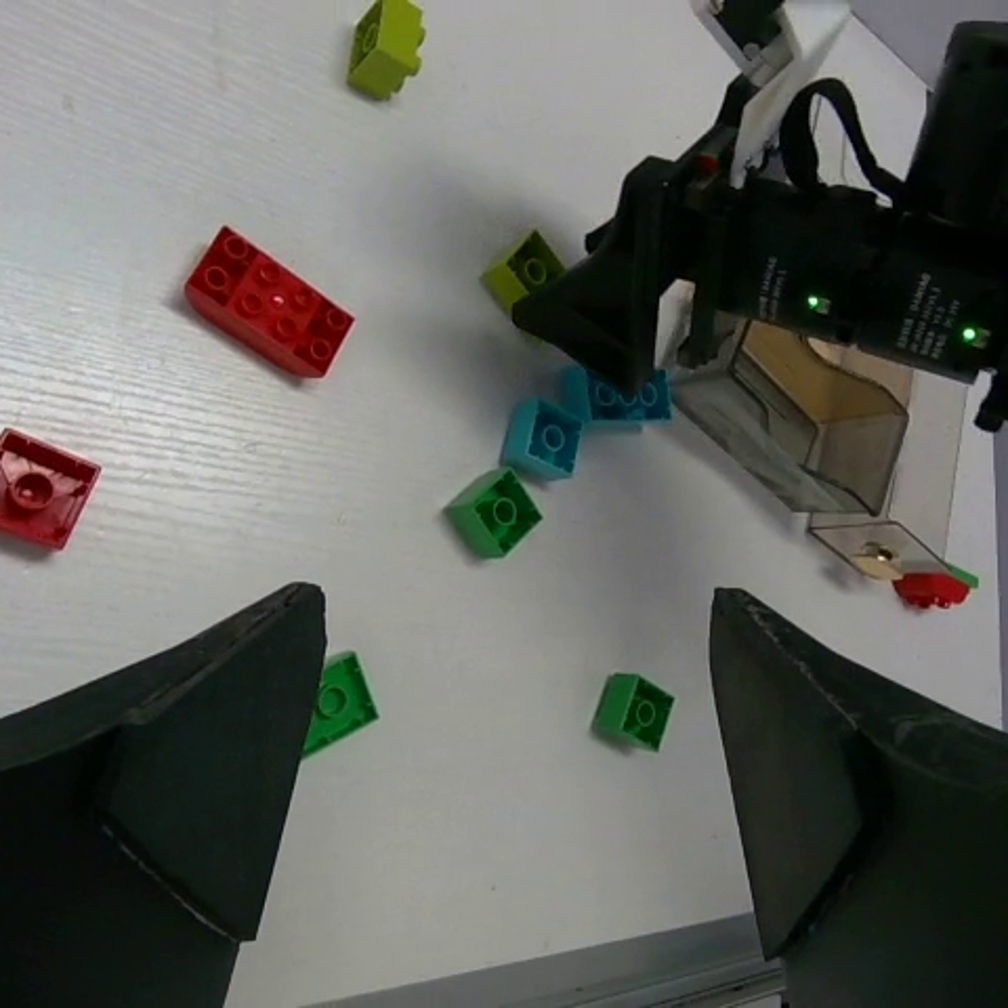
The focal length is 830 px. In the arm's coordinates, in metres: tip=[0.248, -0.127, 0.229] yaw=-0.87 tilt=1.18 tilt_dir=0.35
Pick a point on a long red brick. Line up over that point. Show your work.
Long red brick: pixel (269, 301)
Where the gripper would land: (163, 627)
Gap right in the picture ~ 0.024 m
Gap up in the picture ~ 0.132 m
Picture right, in the arm's axes = (cos(yaw), sin(yaw)) = (cos(-0.87), sin(-0.87)) = (0.645, -0.764)
Picture up, in the arm's axes = (-sin(yaw), cos(yaw)) = (0.764, 0.645)
Move = gap right * picture right + gap up * picture up = 0.024 * (0.645, -0.764) + 0.132 * (0.764, 0.645) = (0.116, 0.067) m
Target = tip + move = (0.248, -0.127) + (0.116, 0.067) = (0.364, -0.060) m
Distance to move = sqrt(0.116**2 + 0.067**2) = 0.134 m
Lined up to begin with (within 0.02 m)? 0.134 >= 0.02, so no
